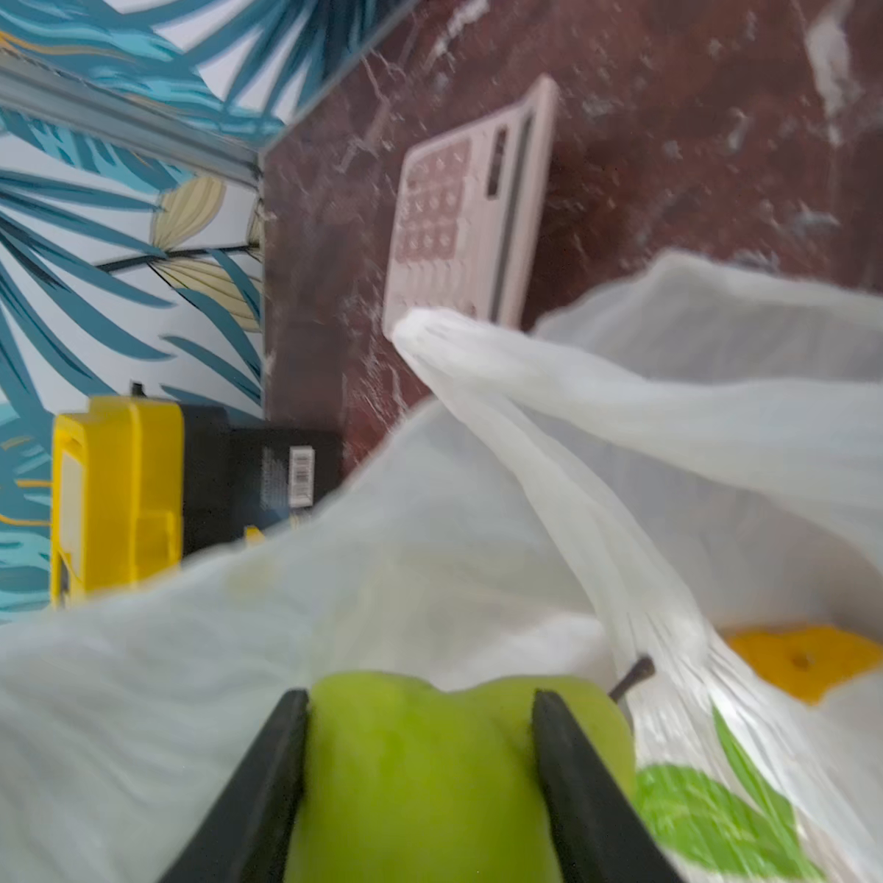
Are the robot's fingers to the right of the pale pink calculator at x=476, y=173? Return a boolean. False
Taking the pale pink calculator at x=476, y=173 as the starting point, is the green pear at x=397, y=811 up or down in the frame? Down.
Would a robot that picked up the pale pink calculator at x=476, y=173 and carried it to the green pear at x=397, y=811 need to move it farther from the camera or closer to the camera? Closer.
